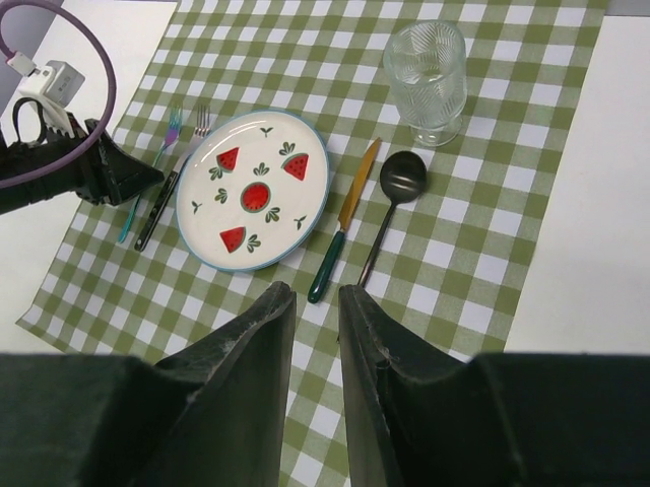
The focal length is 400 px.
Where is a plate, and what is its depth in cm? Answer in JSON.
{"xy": [254, 187], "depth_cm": 48.3}
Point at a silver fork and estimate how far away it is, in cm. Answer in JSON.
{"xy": [201, 129], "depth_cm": 54.9}
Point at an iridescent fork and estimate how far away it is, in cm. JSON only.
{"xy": [177, 112], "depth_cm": 57.6}
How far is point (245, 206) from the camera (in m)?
0.480
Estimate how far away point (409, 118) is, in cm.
38.2
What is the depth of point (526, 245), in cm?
36.8
